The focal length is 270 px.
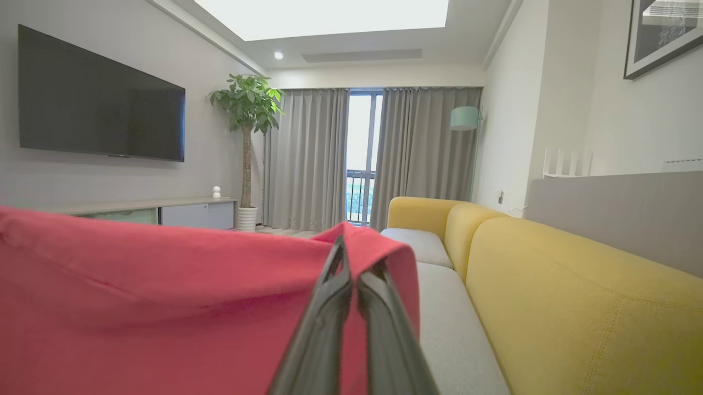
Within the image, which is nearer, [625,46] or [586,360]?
[586,360]

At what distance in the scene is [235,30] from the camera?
289.6cm

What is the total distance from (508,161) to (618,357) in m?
1.876

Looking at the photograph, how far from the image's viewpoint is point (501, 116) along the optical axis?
2305 mm

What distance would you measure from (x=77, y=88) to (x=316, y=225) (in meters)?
2.789

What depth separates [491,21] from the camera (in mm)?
2448

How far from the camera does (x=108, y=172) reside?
208.6cm

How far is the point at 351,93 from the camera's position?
12.420 ft

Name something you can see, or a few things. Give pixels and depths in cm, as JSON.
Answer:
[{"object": "yellow backrest", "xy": [577, 296], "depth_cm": 51.4}]

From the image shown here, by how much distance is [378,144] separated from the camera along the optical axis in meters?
3.674

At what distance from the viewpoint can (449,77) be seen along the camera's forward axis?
331.2cm

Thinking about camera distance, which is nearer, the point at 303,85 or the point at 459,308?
the point at 459,308

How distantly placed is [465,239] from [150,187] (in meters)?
2.692

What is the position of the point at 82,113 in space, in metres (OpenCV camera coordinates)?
(-1.868, -0.737, 1.785)

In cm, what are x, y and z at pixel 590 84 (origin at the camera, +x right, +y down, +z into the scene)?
(132.8, -75.8, 145.2)

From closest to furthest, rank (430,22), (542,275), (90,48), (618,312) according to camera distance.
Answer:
(618,312) → (542,275) → (90,48) → (430,22)

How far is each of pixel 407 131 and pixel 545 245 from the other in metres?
3.063

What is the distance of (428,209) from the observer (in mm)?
2713
